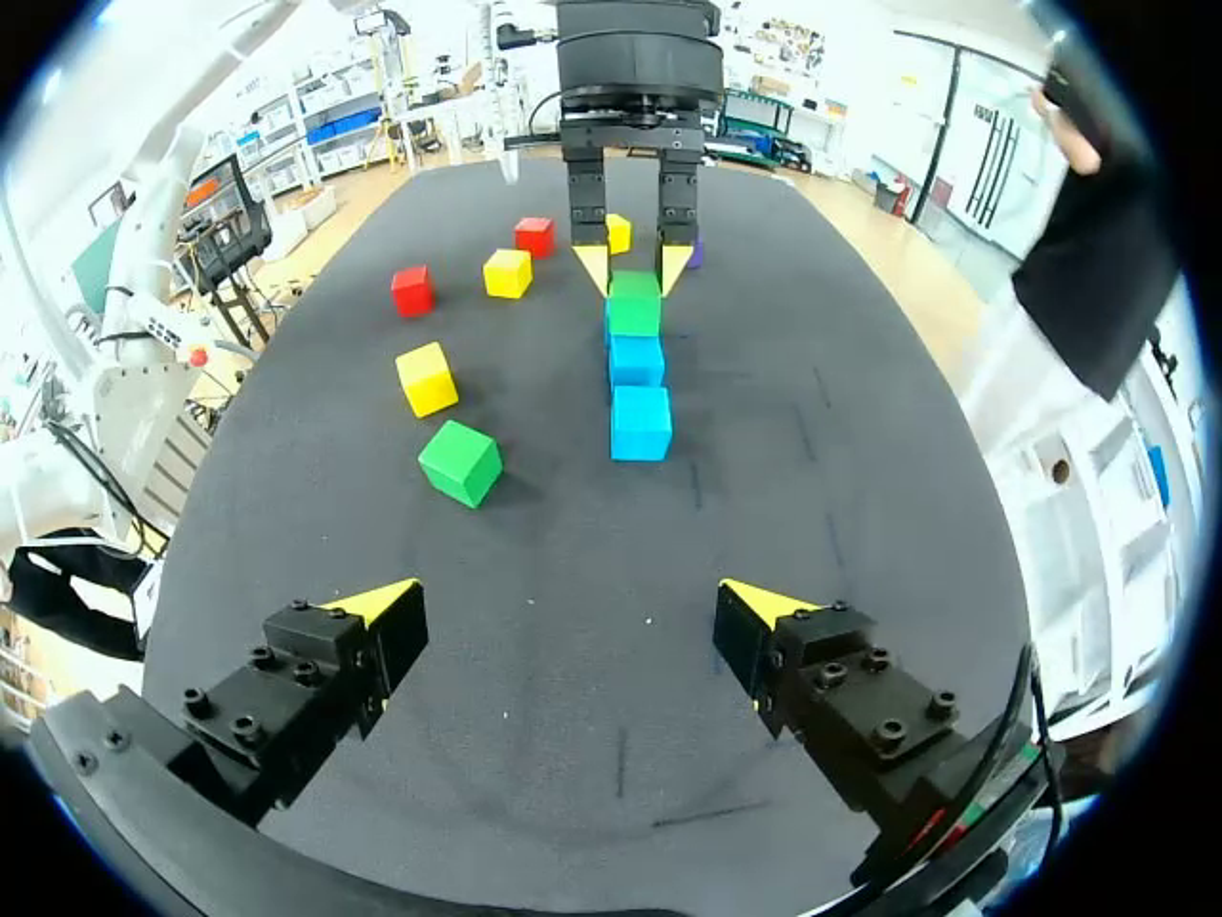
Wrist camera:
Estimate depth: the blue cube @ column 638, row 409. Along the camera's viewing axis, the blue cube @ column 638, row 409 is 0.212 metres out.
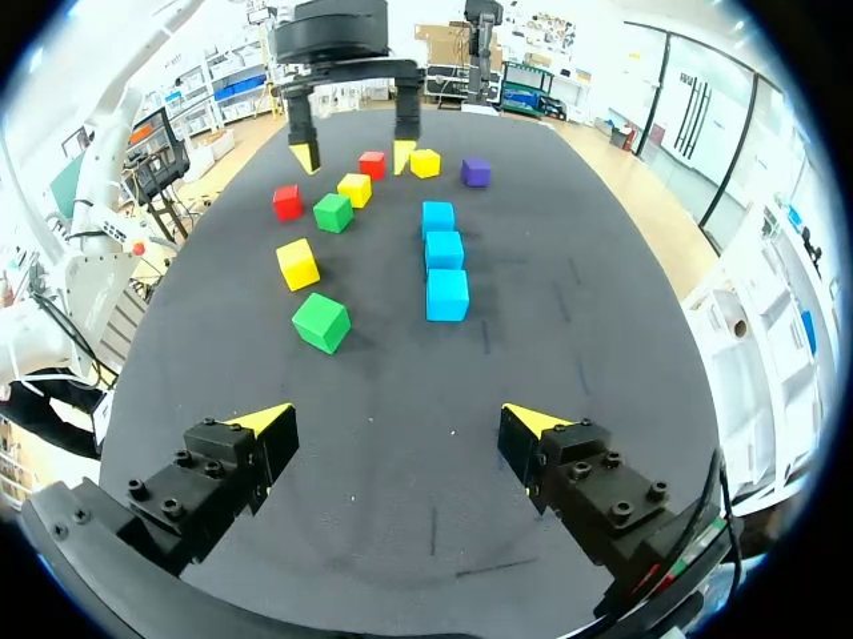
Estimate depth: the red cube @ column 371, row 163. Along the camera's viewing axis, the red cube @ column 371, row 163 is 0.333 metres out.
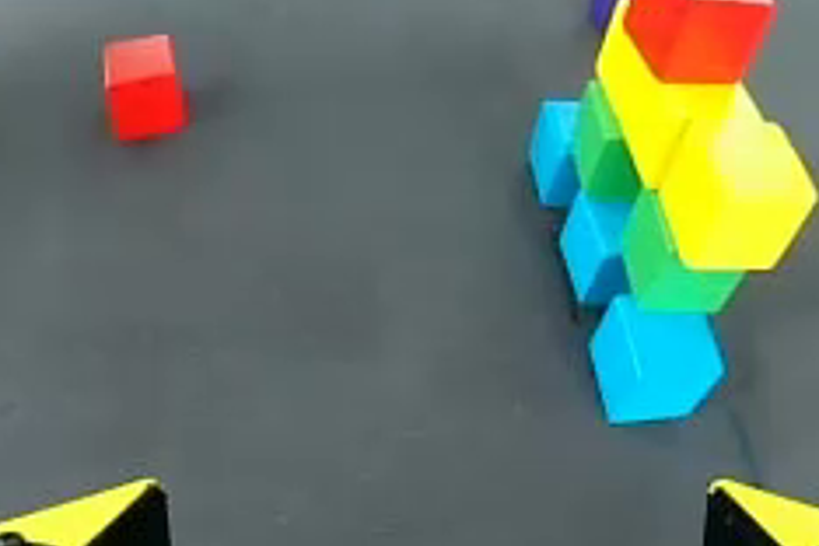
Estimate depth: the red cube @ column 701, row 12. Along the camera's viewing axis, the red cube @ column 701, row 12 is 0.187 metres out.
